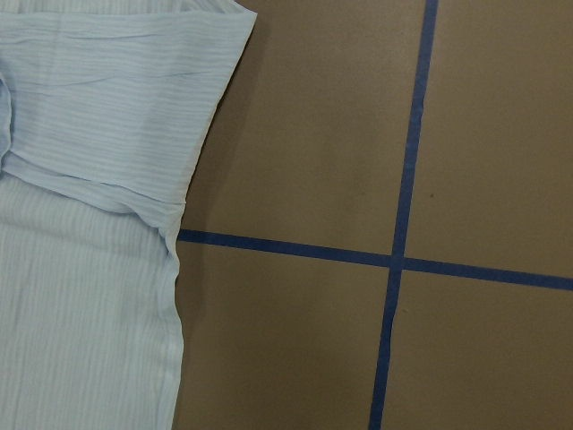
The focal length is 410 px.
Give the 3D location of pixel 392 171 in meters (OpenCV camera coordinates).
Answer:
(0.083, -0.033, 0.327)

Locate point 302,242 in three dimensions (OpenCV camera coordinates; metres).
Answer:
(0.011, 0.023, 0.329)

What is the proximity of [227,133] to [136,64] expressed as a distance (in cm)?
9.3

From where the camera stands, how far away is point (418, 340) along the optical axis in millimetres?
324

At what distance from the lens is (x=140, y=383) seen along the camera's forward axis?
33.0cm

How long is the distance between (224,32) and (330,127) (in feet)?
0.368

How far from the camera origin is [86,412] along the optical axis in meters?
0.331

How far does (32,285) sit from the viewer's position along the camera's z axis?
335 mm

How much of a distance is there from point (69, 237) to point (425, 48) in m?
0.321

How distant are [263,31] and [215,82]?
5.8cm

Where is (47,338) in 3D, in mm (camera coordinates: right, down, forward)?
(-194, 100, 333)

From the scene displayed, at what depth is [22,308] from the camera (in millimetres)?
334

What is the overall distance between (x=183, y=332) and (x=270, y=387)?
82mm

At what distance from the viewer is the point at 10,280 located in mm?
335

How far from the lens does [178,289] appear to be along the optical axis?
0.332 m

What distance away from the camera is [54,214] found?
33.3 cm

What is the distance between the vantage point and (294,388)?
32.8cm

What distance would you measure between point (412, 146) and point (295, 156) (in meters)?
0.092
